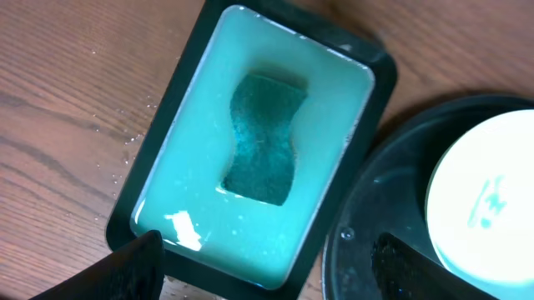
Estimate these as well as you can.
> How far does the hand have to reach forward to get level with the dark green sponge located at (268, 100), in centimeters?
around 17.6 cm
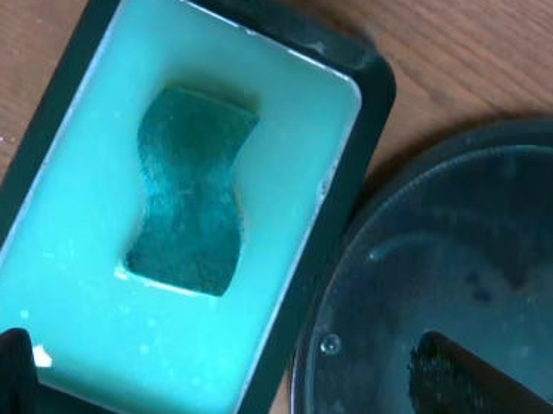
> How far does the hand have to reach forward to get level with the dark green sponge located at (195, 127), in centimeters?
around 20.0 cm
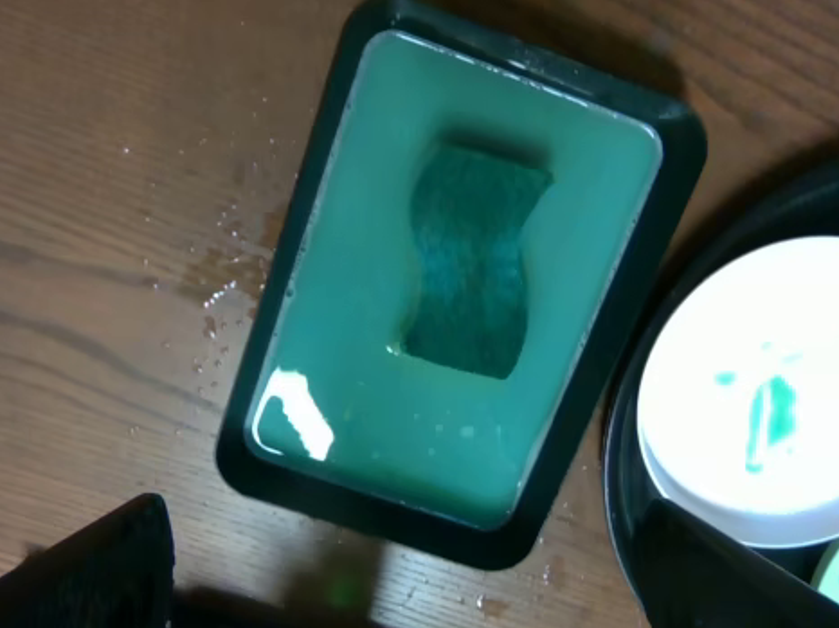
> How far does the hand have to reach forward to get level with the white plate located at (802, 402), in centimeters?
around 21.9 cm
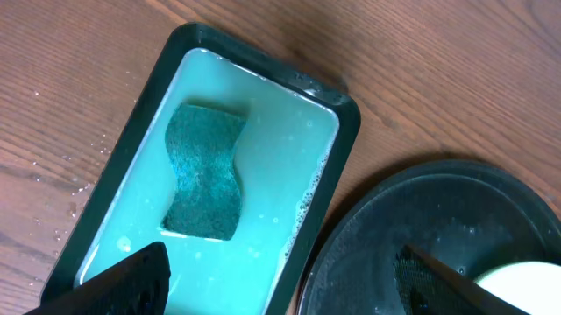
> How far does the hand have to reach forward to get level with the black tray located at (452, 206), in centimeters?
around 19.9 cm
